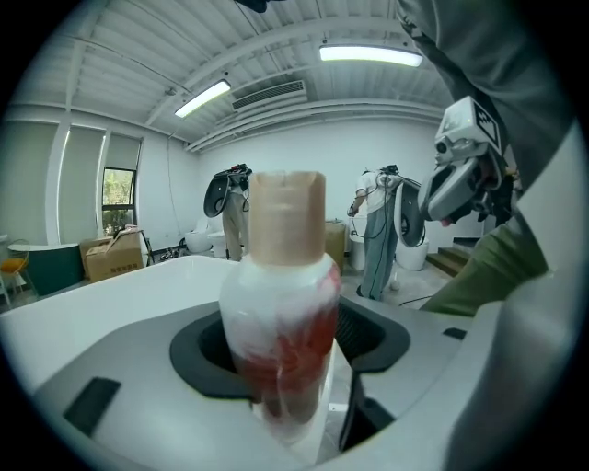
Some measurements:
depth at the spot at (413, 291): 1.19 m
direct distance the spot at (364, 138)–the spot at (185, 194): 4.03 m
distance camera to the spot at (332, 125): 2.09 m
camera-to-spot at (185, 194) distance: 2.83 m
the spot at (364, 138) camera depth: 1.99 m
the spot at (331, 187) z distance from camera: 2.30 m
